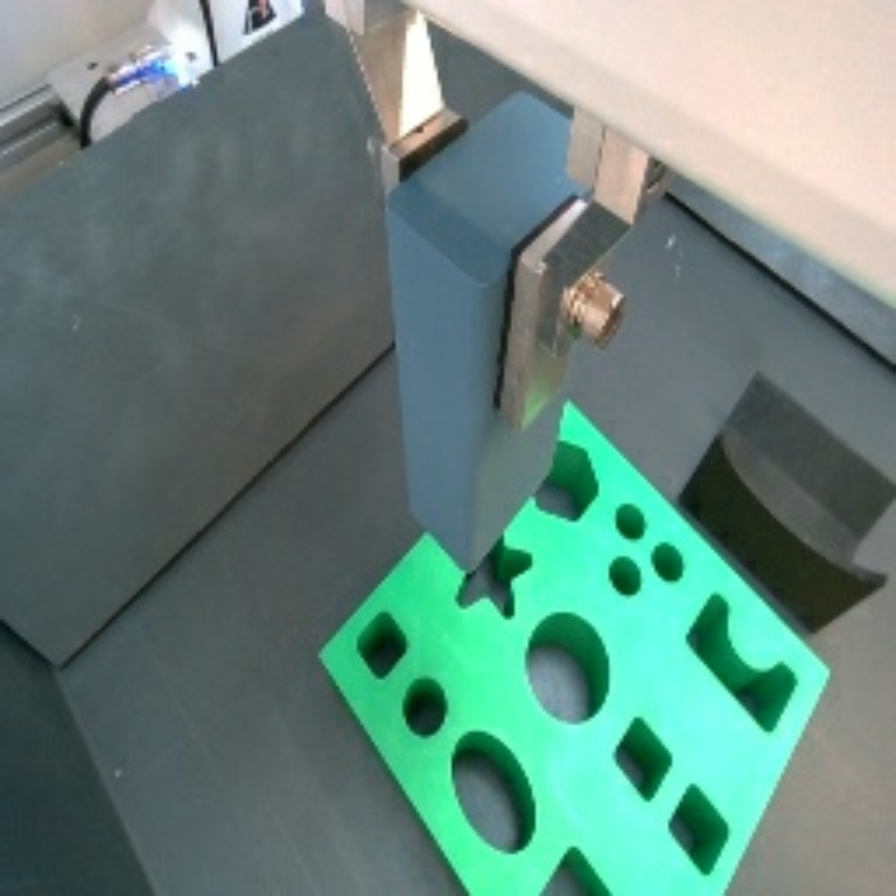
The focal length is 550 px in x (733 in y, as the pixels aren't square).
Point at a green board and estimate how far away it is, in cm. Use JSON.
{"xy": [687, 705], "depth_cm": 33.5}
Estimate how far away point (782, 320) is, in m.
0.53
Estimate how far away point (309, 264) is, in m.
0.45
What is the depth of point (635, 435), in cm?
47.3
